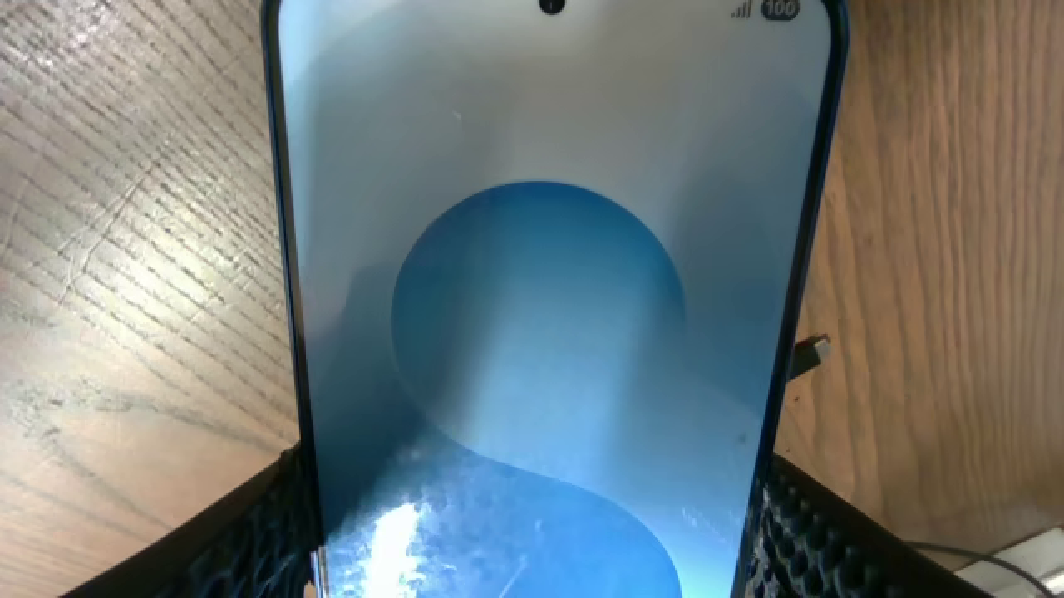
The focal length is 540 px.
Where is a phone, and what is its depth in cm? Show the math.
Position in the image: (552, 155)
Edge pixels: (290, 299), (798, 299)
Size in pixels = 798 - 290 = 508 px
Real size ~ 7.6 cm
Depth = focal length * real size / size in pixels = 540 * 7.6 / 508 = 8.1 cm
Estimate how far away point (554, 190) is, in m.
0.07
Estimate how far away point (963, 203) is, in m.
0.21
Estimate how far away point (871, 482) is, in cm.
33.4
